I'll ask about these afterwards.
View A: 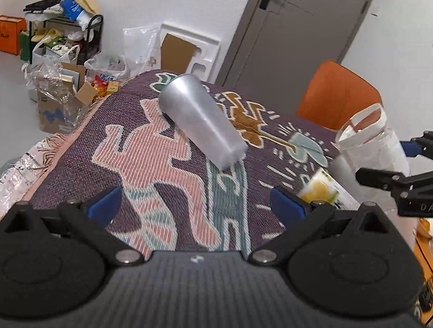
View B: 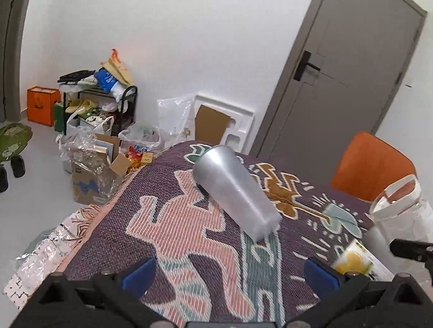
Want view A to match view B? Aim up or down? Up.
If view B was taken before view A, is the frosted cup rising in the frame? Yes.
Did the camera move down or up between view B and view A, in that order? Down.
